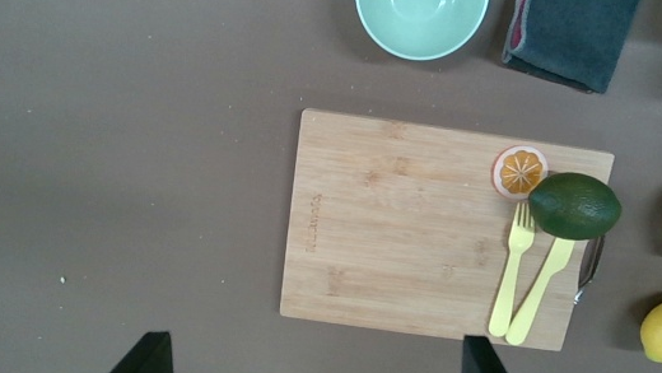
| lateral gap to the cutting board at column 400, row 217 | 6.4 cm right |
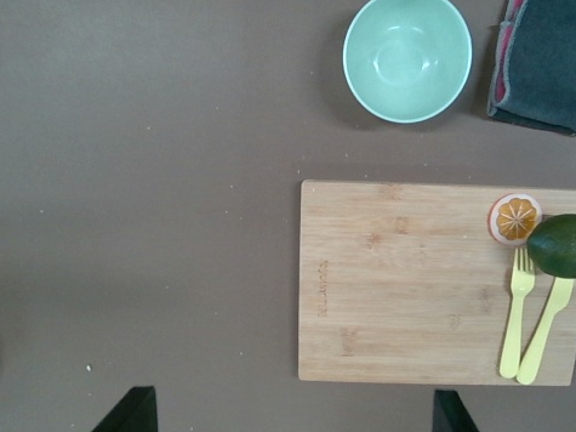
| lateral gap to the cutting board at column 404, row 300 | 9.9 cm right |
